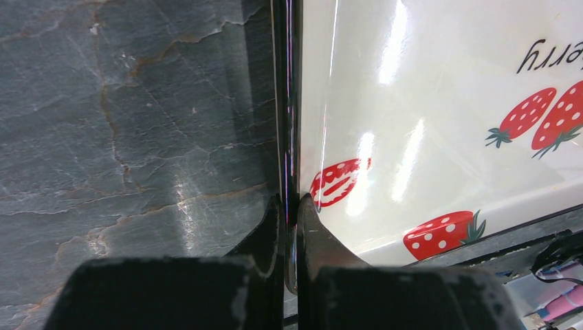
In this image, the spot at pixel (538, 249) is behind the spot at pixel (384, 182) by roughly 220 mm.
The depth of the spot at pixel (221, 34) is 94 mm.
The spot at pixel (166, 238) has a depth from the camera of 151 mm.
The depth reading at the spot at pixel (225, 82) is 105 mm.
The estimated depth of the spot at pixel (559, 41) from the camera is 142 mm.
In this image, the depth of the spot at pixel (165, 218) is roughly 141 mm.
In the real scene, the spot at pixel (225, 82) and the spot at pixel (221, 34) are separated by 17 mm, point to point.
